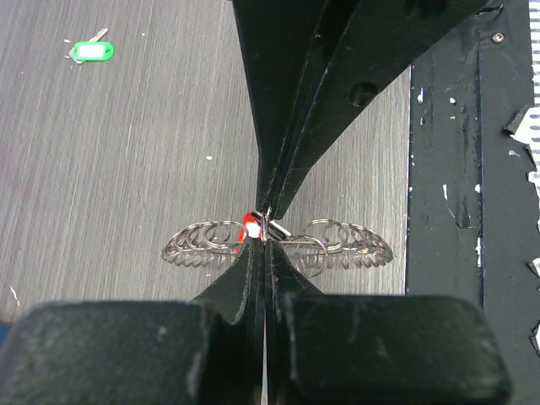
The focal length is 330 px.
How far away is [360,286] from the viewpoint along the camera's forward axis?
11.17 inches

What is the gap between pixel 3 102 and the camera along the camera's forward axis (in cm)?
37.6

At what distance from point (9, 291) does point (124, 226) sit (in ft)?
0.442

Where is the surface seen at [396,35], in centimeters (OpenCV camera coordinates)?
(2.7, -3.7, 7.2)

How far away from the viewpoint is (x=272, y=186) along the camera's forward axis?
0.136 metres

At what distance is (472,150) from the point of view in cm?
29.3

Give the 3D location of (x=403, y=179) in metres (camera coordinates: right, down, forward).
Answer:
(0.119, -0.022, 0.297)

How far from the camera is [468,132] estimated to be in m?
0.297

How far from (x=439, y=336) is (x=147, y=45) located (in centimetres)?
41.2

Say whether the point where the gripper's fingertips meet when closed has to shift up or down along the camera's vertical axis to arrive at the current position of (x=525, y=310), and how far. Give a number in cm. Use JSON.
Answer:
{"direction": "down", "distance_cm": 6.7}

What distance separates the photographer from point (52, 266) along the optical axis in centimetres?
32.7

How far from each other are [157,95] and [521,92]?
1.149 ft

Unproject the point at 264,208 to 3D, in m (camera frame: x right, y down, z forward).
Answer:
(-0.003, 0.002, 0.147)

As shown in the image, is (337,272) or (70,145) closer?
(337,272)

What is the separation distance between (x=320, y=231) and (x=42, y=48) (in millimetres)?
384

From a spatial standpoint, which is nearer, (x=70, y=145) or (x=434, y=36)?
(x=434, y=36)

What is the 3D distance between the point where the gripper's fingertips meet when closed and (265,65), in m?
0.082

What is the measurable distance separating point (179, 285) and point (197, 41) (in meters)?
0.256

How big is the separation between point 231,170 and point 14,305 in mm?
253

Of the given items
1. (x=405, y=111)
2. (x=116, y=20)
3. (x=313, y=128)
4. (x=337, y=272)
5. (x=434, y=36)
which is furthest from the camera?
(x=116, y=20)

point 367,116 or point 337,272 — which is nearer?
point 337,272

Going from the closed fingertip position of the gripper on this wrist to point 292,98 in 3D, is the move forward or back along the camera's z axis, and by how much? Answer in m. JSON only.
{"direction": "back", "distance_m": 0.051}

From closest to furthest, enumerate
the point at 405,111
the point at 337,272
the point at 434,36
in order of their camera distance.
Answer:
the point at 434,36
the point at 337,272
the point at 405,111

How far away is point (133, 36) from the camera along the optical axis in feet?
1.212

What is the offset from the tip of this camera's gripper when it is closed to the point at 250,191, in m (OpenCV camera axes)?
(-0.016, -0.030, 0.165)

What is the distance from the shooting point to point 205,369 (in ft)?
0.110

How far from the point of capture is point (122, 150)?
1.123 feet
